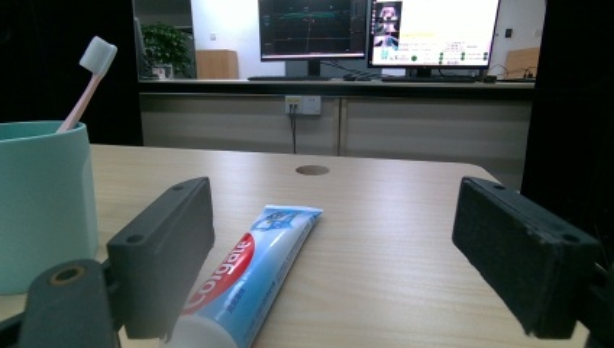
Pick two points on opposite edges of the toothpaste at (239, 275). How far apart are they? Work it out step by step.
True size ≈ 3.6 cm
Opposite edges: (219, 265), (275, 295)
Size in the image = sqrt((275 - 219)^2 + (295 - 265)^2) = 64 px
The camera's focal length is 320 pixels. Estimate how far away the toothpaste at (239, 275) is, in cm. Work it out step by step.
Depth = focal length * true size / size in the image = 320 * 3.6 / 64 = 18.0 cm
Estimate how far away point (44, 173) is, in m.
0.19
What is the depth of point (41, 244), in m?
0.20
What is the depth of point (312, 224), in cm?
27.9
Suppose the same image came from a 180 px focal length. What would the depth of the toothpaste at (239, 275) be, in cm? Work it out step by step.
Depth = focal length * true size / size in the image = 180 * 3.6 / 64 = 10.1 cm
